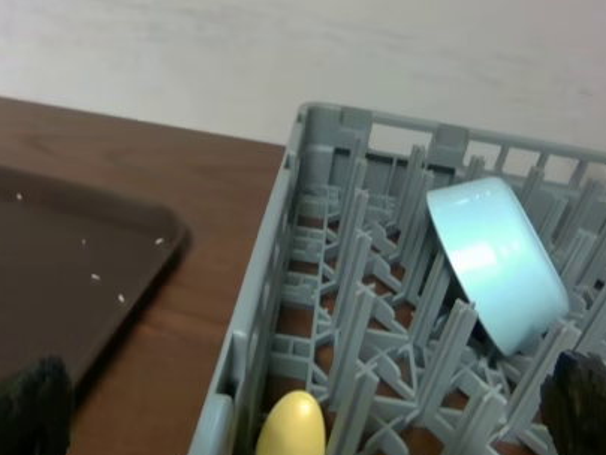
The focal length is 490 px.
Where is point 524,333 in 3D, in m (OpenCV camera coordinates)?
(0.127, 0.060, 0.279)

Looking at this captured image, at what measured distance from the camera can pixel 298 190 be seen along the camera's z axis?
433mm

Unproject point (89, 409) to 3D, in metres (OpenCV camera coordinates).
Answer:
(-0.118, 0.100, 0.268)

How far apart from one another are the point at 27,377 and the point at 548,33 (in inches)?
23.61

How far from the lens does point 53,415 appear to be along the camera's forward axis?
8.7 cm

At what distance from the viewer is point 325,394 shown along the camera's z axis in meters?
0.278

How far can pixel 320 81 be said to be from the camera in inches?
22.54

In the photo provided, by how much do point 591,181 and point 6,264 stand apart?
0.490 meters

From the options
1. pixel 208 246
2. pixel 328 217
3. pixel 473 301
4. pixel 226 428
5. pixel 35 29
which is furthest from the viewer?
pixel 35 29

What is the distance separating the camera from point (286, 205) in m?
0.311

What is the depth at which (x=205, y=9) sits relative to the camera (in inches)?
21.29

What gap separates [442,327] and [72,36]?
1.728 ft

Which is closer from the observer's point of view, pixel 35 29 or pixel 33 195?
pixel 33 195

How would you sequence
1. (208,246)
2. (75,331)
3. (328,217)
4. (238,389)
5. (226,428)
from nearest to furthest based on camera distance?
(226,428)
(238,389)
(75,331)
(208,246)
(328,217)

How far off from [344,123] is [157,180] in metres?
0.197

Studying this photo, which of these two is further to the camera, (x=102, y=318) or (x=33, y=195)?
(x=33, y=195)

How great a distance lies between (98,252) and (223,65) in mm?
293

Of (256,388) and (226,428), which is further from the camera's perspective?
(256,388)

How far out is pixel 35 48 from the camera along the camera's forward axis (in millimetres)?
577

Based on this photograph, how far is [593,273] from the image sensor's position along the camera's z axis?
0.409 meters

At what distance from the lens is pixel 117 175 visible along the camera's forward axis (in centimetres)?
49.0

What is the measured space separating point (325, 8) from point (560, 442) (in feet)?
1.728

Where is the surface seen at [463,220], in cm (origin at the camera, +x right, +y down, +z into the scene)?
(9.4, -0.4, 28.6)
